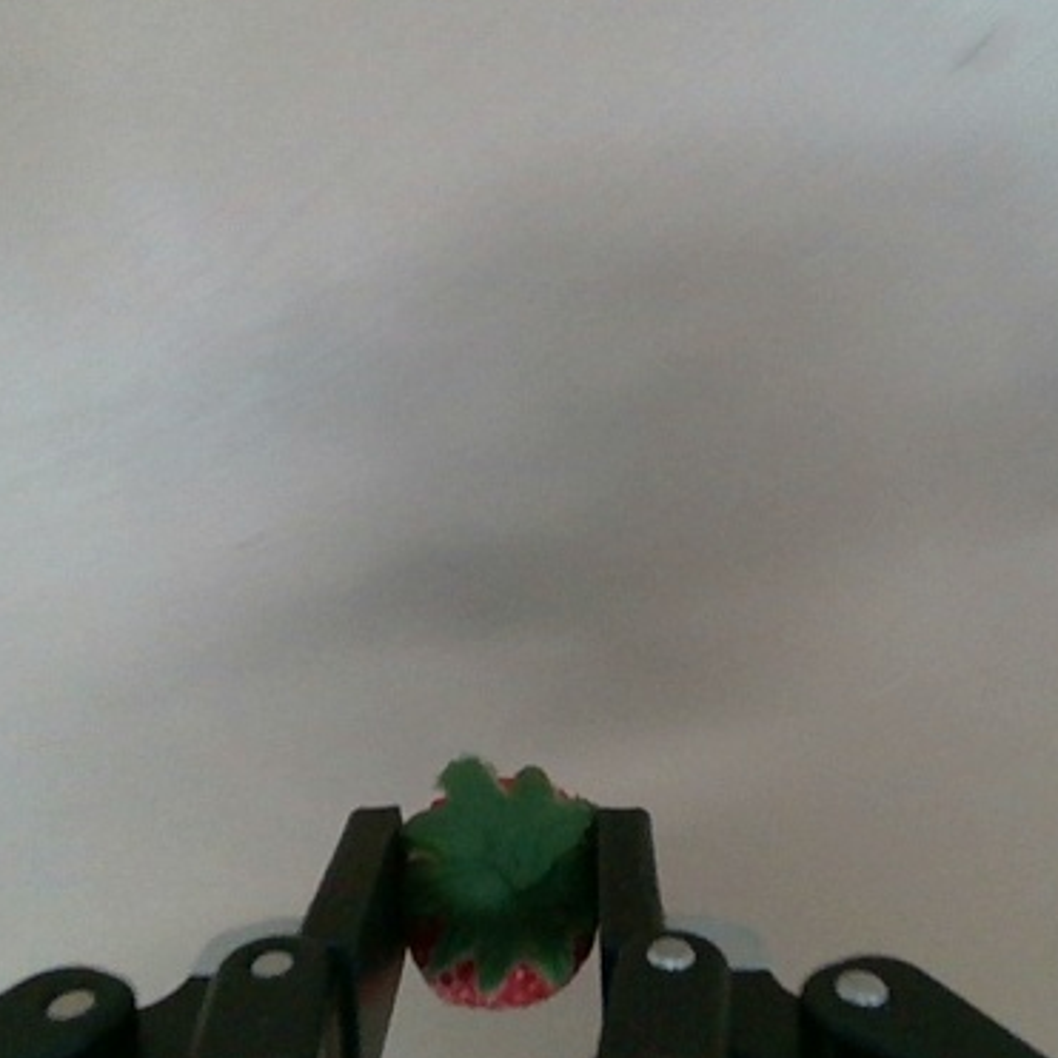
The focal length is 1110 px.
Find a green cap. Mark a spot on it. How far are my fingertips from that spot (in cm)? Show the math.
Where the fingertips would meet: pixel (499, 865), depth ≈ 16.4 cm
Green cap: pixel (500, 896), depth ≈ 14.2 cm
Forward = object depth − fingertip depth = 14.2 − 16.4 = -2.2 cm
Right of the fingertips ≈ 0.2 cm
Down from the fingertips ≈ -0.4 cm
Total distance = √(forward² + right² + down²) = √((-2.2)² + 0.2² + (-0.4)²) = 2.2 cm
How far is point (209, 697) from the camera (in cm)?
33.9
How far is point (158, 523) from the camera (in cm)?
32.4
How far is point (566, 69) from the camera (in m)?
0.259
